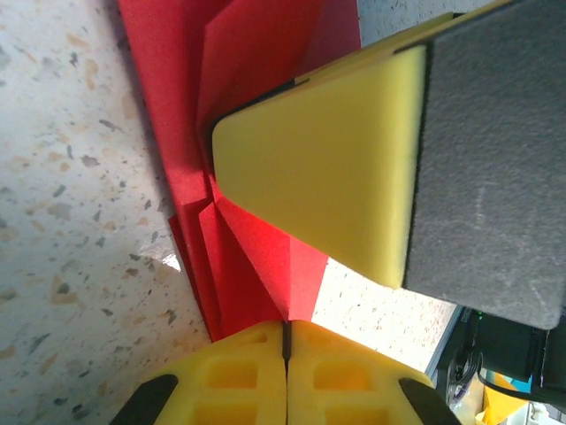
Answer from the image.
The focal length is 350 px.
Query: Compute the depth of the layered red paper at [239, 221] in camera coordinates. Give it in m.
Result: approximately 0.09 m
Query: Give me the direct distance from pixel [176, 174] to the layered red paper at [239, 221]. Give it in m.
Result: approximately 0.02 m
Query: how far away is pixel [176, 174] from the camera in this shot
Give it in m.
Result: approximately 0.07 m
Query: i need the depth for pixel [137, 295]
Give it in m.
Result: approximately 0.07 m
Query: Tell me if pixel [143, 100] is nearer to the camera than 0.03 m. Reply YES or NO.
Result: NO
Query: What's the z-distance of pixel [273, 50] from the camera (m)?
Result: approximately 0.09 m
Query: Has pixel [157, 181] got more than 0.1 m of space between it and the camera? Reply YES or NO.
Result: NO
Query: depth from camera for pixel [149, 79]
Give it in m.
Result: approximately 0.07 m
